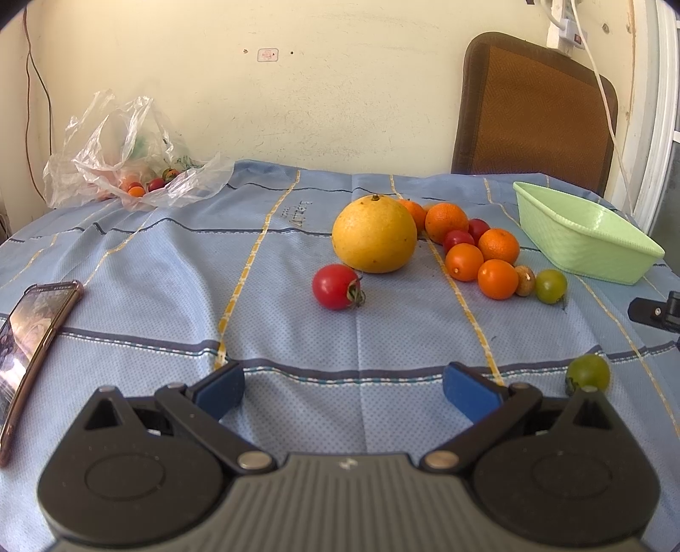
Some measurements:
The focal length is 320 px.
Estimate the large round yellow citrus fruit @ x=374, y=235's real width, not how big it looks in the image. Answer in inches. ~2.4 in
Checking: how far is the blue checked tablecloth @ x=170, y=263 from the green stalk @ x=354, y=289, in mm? ~155 mm
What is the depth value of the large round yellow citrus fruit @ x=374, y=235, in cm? ~21.1 cm
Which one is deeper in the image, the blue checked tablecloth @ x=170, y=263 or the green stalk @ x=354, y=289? the blue checked tablecloth
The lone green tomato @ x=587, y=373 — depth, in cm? ~13.2 cm
